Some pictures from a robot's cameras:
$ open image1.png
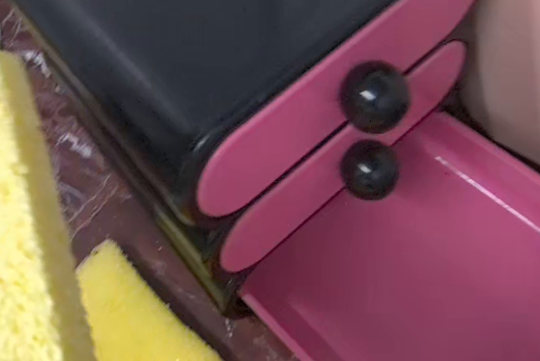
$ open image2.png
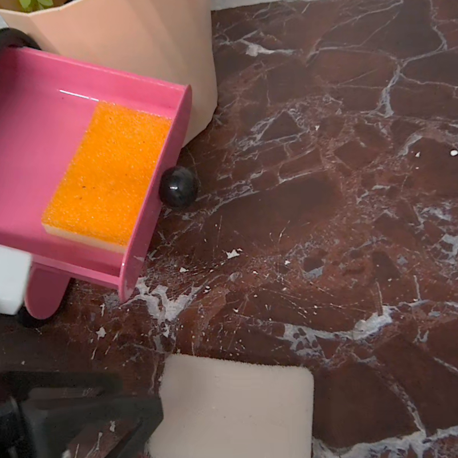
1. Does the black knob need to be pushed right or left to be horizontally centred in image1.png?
left
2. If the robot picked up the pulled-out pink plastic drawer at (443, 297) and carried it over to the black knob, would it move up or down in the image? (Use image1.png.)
up
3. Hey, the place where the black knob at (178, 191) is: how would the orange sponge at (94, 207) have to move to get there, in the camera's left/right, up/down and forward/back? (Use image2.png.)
6.0 centimeters to the right; 1.2 centimeters up; 0.3 centimeters forward
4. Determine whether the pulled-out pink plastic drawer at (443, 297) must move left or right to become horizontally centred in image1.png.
left
